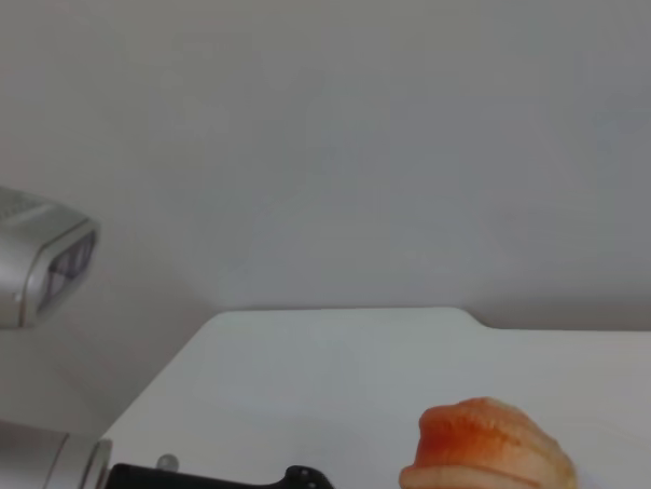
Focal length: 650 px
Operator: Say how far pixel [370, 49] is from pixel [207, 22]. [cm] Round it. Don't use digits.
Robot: Twelve centimetres
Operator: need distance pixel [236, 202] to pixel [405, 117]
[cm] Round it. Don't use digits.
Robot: Twenty-one centimetres
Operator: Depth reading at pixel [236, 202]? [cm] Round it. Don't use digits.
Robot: Fifty-nine centimetres
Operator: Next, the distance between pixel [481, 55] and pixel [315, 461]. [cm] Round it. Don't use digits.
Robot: Thirty centimetres
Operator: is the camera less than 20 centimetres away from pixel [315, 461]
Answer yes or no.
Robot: No
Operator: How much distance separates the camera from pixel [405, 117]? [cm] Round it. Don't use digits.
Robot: Forty-three centimetres
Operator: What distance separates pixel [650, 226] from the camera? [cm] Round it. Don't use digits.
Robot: Forty centimetres
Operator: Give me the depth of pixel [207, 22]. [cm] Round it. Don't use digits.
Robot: Forty-five centimetres
